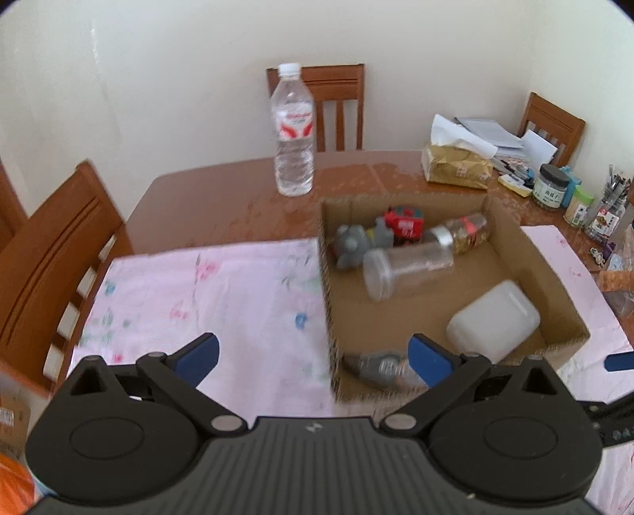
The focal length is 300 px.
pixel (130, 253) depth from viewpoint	403 millimetres.
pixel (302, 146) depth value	428 millimetres.
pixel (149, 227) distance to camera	449 millimetres.
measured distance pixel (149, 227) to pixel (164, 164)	925 millimetres.
